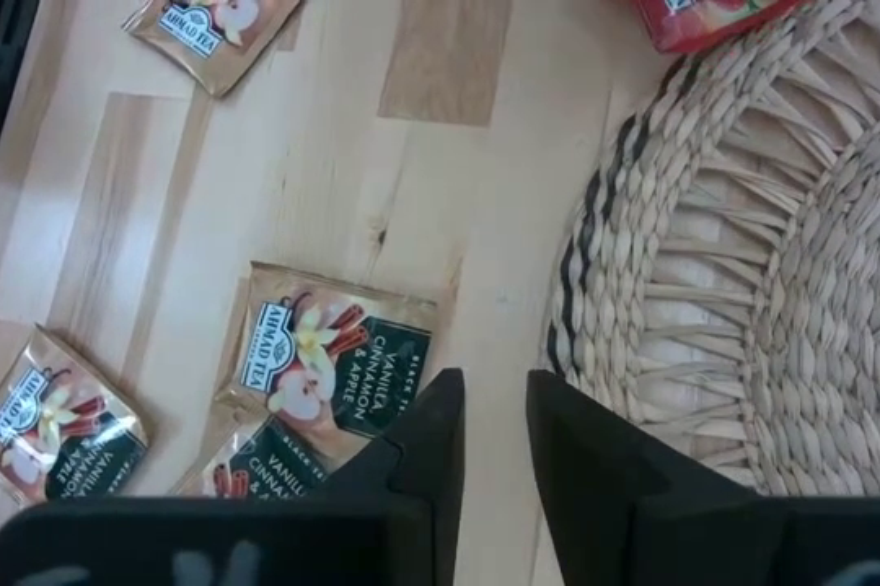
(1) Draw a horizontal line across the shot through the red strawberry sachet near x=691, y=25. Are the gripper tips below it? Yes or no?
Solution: yes
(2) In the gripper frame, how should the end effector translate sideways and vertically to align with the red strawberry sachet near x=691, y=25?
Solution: right 7.6 cm, then up 8.1 cm
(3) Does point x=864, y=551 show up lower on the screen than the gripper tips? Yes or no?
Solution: yes
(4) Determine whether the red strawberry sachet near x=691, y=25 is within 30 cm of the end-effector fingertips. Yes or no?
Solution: yes
